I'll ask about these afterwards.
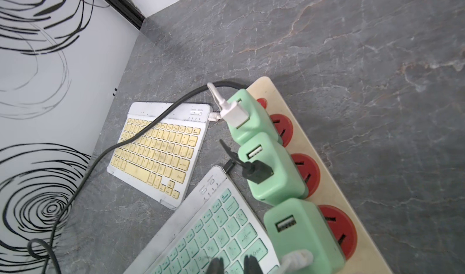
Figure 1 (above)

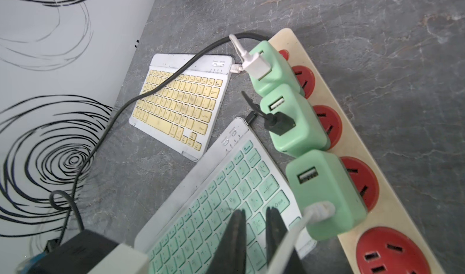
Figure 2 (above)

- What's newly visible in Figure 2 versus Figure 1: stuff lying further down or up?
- Down
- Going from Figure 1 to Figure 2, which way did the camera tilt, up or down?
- Down
